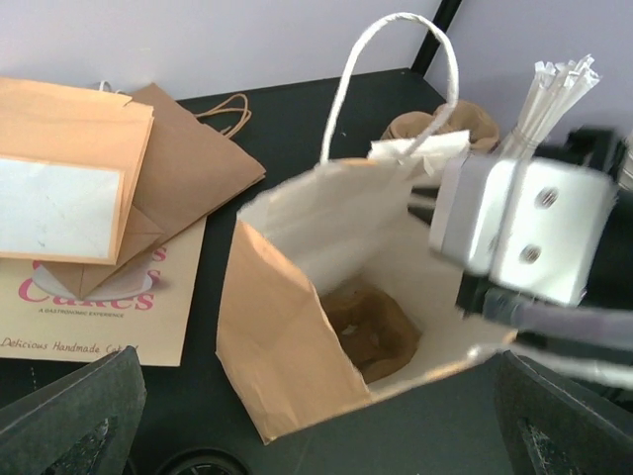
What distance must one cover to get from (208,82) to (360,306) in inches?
19.24

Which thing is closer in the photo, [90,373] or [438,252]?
[90,373]

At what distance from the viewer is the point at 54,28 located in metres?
0.51

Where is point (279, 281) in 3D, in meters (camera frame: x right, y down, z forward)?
(-0.021, 0.023, 0.214)

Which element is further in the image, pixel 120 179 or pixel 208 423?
pixel 120 179

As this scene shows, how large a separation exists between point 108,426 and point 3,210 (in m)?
0.42

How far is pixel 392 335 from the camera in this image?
0.46m

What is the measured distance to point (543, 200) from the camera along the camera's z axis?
0.13 meters

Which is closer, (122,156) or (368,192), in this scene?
(368,192)

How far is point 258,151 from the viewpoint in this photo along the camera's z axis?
2.084 ft

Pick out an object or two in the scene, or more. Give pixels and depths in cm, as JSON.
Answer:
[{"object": "bag", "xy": [288, 298], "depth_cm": 21.6}]

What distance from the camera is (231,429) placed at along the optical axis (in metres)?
0.40

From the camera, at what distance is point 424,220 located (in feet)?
0.77

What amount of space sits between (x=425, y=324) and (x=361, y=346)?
0.272 feet

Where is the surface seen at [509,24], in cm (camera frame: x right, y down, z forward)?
(38.0, -42.8, 76.0)

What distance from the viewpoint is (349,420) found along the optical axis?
427 mm

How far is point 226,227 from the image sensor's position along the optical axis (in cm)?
53.5

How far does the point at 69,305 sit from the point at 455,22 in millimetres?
908
